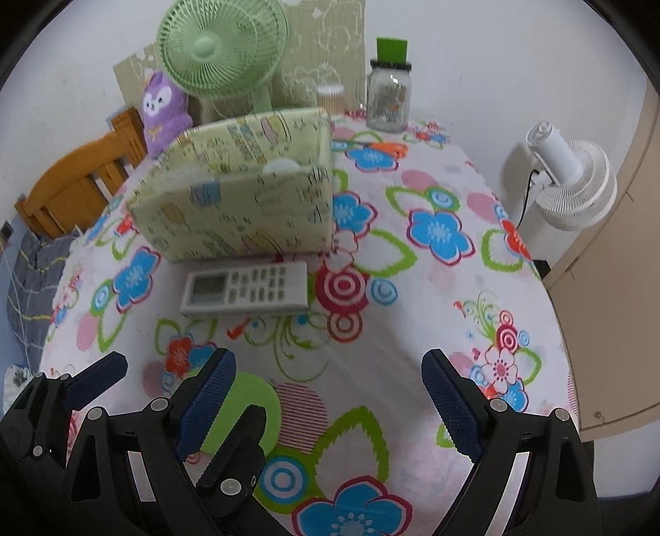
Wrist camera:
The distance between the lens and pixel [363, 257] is 25.0 centimeters.
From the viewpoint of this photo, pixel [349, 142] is 38.4 centimeters away.
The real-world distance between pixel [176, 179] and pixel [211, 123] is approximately 40.9 centimeters.
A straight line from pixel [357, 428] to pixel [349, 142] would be 40.9 centimeters long.
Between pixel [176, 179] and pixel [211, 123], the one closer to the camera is pixel [176, 179].
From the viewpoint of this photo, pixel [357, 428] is 16.6 centimeters away.
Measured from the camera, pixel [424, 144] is 38.4 centimeters away.
